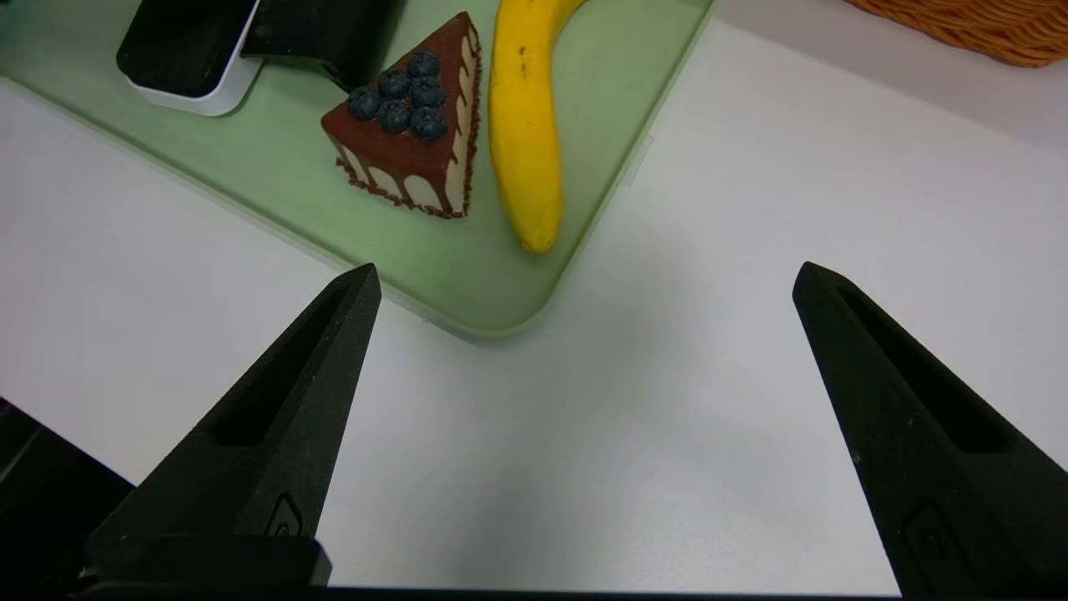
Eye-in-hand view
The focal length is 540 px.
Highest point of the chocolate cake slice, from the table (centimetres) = 5.4
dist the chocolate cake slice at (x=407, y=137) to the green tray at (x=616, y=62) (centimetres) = 13.1
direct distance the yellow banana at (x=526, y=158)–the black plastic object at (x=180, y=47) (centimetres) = 19.5
